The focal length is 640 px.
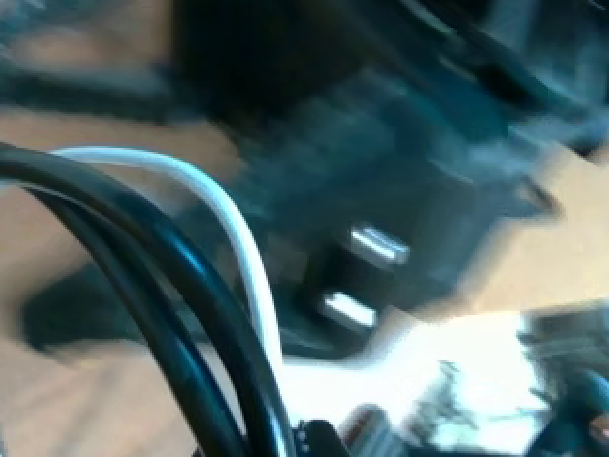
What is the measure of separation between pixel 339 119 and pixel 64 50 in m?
0.390

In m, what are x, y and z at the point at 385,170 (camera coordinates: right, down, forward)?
(0.013, -0.010, 0.109)

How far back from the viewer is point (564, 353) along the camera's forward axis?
11.083 feet

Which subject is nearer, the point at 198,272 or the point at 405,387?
the point at 198,272

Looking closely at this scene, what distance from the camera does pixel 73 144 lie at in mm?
436

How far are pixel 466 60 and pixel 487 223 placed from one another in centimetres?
3.3

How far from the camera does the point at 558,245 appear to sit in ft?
2.939

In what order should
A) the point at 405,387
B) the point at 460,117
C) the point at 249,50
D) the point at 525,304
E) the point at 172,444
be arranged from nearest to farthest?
the point at 460,117 → the point at 249,50 → the point at 172,444 → the point at 405,387 → the point at 525,304

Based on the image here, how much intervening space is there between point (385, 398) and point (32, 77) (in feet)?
2.094

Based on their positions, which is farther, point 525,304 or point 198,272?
point 525,304

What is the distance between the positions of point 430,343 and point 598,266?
250 mm

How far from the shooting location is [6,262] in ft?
1.240

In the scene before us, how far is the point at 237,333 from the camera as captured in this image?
7.7 cm

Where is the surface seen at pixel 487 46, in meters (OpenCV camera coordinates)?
(0.037, -0.037, 0.131)

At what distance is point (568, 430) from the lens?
1.916m

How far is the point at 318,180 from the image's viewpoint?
10.9 centimetres

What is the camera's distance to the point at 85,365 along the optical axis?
41.0 cm
